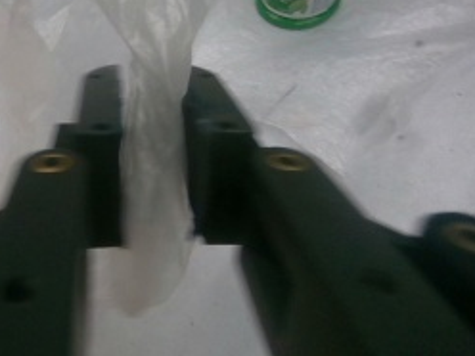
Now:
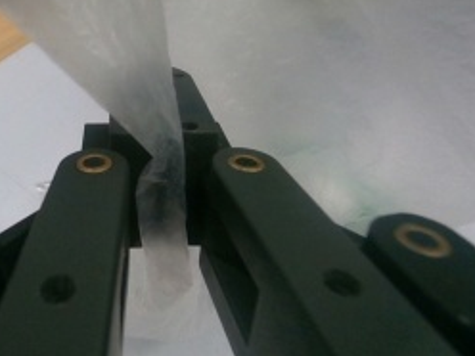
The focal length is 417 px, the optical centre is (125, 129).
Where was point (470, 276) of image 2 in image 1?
on the gripper
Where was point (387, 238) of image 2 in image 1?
on the gripper
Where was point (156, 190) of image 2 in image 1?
moved
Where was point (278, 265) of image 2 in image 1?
on the gripper
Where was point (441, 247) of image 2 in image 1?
on the gripper
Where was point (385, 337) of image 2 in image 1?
on the gripper
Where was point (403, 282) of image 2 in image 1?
on the gripper
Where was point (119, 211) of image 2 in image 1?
on the gripper
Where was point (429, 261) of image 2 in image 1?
on the gripper
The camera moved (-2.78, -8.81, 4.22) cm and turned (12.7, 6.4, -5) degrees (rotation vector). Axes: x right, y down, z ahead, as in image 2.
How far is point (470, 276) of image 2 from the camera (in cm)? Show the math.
Same point in image 1: it moves with the camera, so can't triangulate
Depth ≈ 5.5 cm
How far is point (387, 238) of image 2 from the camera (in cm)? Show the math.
Same point in image 1: it moves with the camera, so can't triangulate
Depth ≈ 6.2 cm
